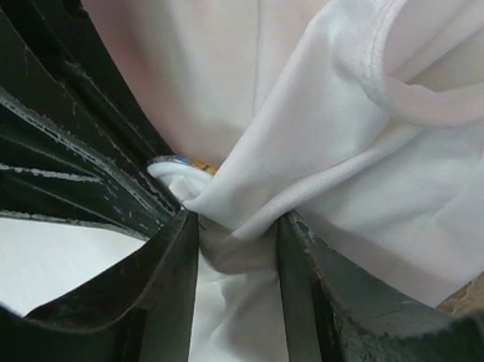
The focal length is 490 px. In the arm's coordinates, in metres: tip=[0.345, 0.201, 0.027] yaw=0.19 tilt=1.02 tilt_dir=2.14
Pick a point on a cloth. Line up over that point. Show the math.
Cloth: at (383, 36)
Going straight down, the gripper lands at: (235, 218)
Offset right in the image ≈ 0.050 m
Offset up in the image ≈ 0.044 m
Image right, in the arm's axes = (cos(yaw), sin(yaw)) = (cos(0.19), sin(0.19)) = (0.982, 0.189)
Image up, in the arm's axes = (-sin(yaw), cos(yaw)) = (-0.189, 0.982)
Move = offset right × image right + offset up × image up = 0.050 × (0.982, 0.189) + 0.044 × (-0.189, 0.982) = (0.041, 0.053) m
New position = tip + move = (0.345, 0.201) + (0.041, 0.053) = (0.386, 0.254) m
Distance to move = √(0.041² + 0.053²) = 0.067 m
Already lined up (within 0.02 m)? 0.067 ≥ 0.02, so no
